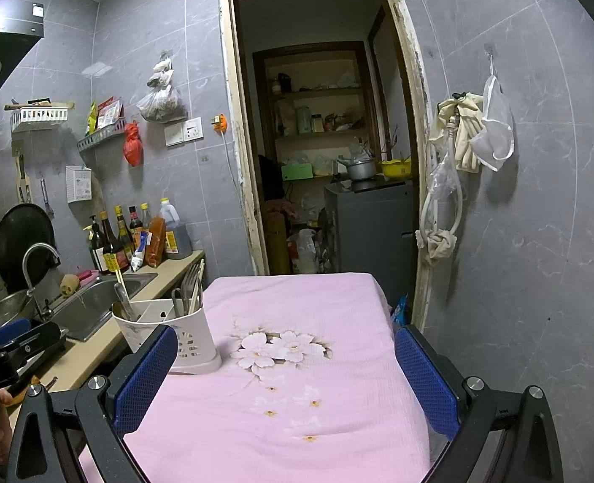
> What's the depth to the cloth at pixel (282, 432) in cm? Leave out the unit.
27.7
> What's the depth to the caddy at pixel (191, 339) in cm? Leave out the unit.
37.8
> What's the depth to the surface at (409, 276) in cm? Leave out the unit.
143.5
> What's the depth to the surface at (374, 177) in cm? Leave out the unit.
154.1
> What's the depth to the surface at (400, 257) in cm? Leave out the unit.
139.7
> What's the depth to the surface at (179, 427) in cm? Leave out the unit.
27.9
